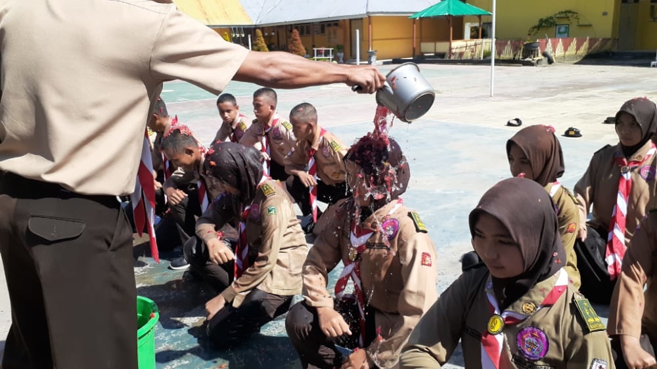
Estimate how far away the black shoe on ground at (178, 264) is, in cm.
478.1
